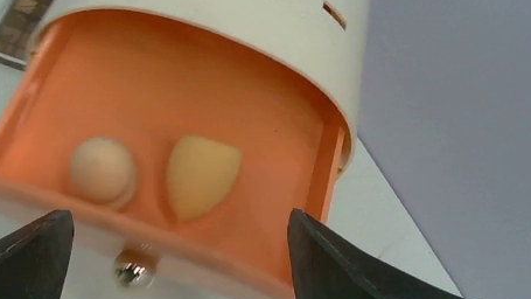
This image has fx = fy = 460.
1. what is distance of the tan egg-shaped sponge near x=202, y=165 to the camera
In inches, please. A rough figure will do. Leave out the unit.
10
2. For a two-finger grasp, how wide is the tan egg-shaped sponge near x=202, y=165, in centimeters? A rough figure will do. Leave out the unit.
4
